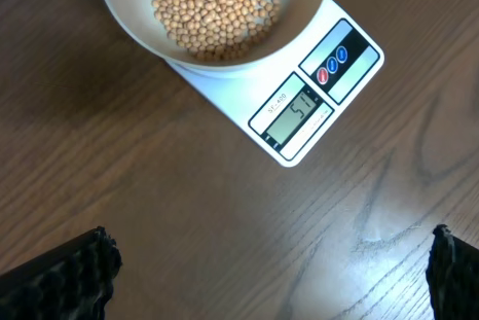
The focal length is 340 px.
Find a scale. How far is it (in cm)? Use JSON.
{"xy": [286, 100], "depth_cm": 31.4}
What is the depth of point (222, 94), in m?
0.306
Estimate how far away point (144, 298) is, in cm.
30.9
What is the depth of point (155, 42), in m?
0.262
